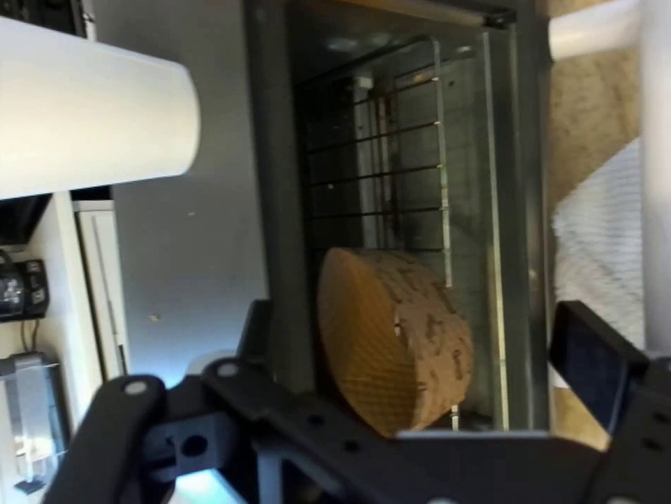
Operator: How far is the brown paper baking cup @ [431, 337] from the point at [412, 58]?
Robot: Approximately 8.2 in
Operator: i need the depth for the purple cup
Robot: No purple cup visible
